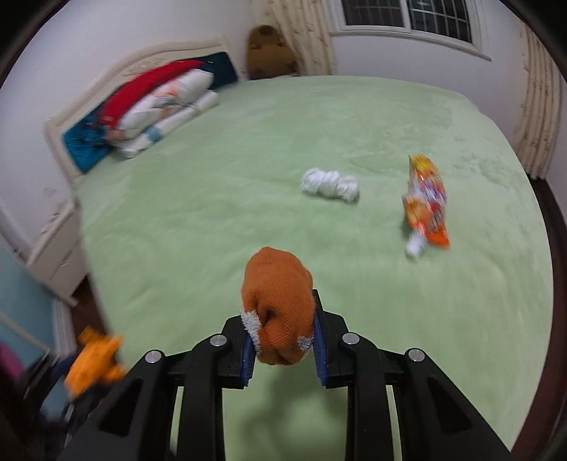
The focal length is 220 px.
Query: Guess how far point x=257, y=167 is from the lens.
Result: 40.1 cm
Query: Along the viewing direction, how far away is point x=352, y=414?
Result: 4.7 cm
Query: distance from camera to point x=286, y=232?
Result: 27.1 cm
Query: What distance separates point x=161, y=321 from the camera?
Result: 21.5 cm
